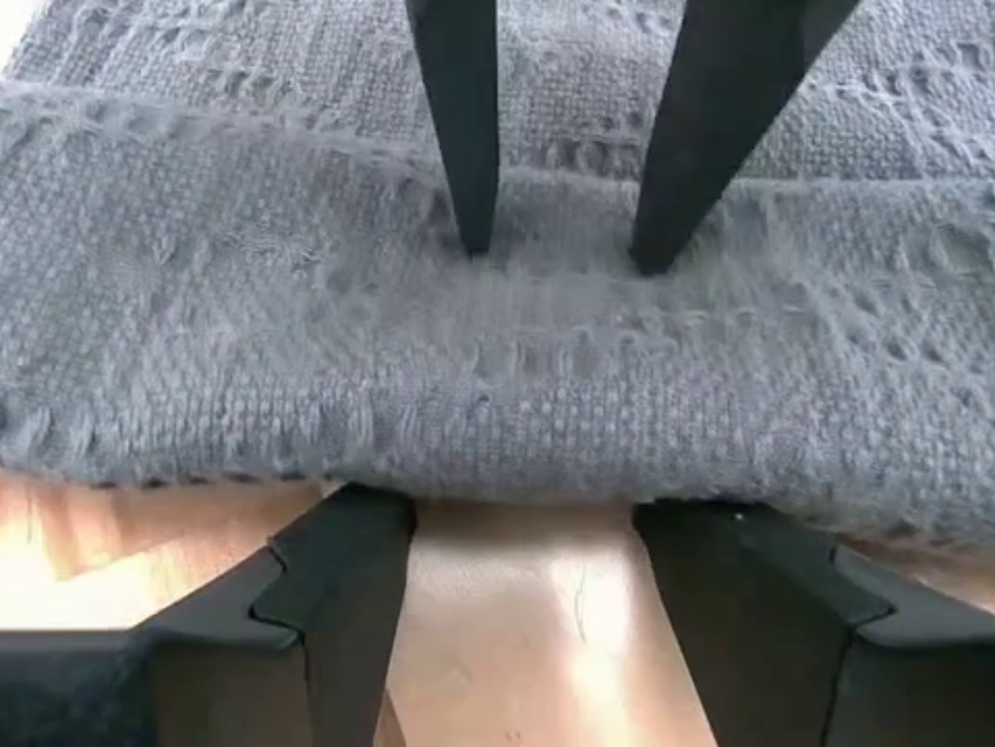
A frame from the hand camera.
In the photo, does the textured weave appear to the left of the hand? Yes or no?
Yes.
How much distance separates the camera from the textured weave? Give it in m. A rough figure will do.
0.10 m.
